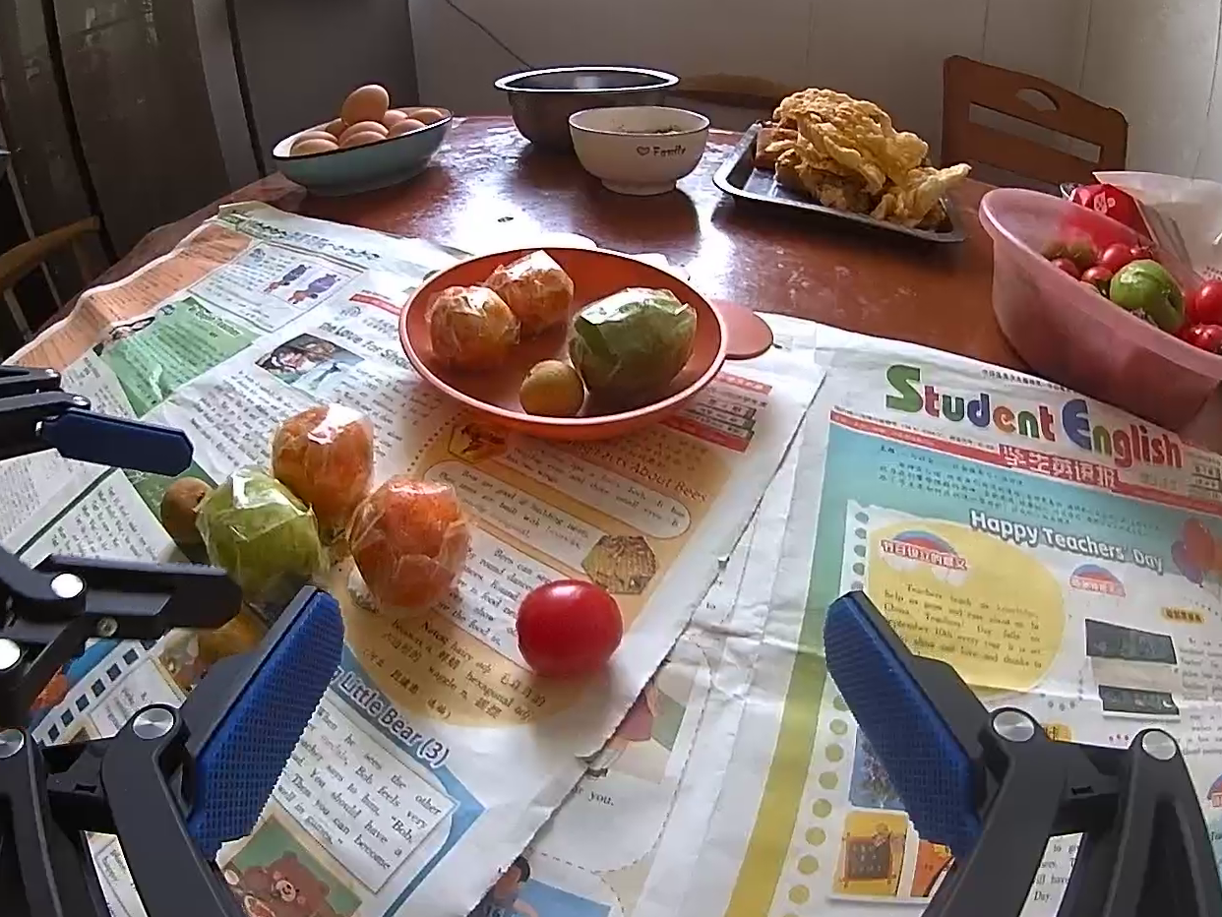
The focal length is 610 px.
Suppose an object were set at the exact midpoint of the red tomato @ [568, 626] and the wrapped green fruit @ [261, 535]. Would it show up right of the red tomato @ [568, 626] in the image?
No.
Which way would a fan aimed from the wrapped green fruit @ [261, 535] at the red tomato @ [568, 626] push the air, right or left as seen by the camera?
Right.
